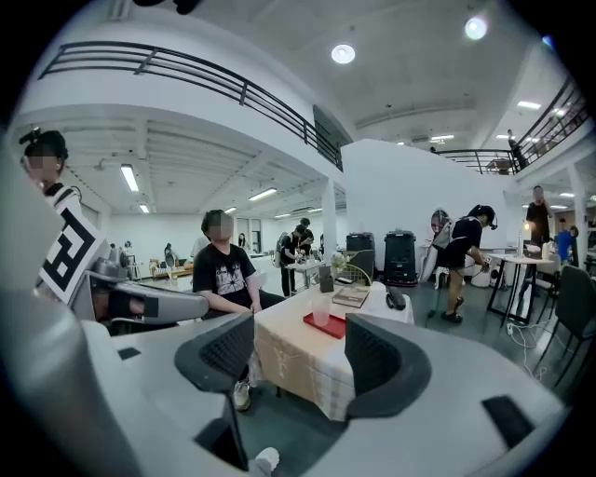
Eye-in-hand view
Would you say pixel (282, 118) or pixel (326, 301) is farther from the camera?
pixel (282, 118)
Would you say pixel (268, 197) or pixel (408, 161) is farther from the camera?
pixel (268, 197)
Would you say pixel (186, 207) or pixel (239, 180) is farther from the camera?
pixel (186, 207)
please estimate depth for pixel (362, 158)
3.05 metres
